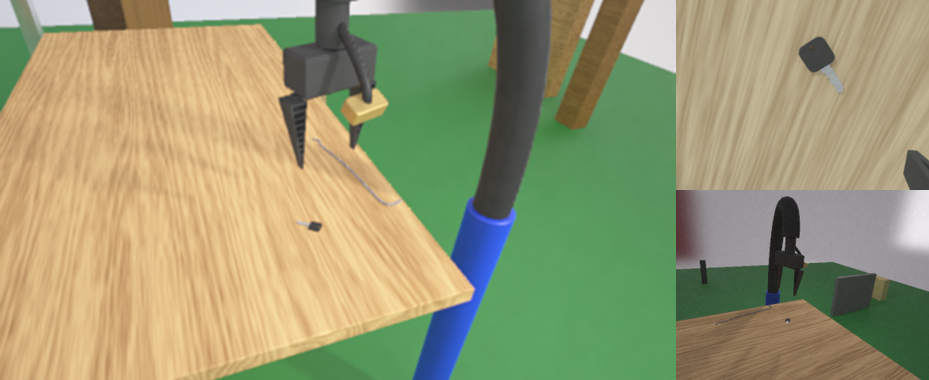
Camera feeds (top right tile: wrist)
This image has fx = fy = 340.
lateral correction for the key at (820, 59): Right.
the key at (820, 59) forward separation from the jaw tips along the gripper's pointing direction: 135mm.
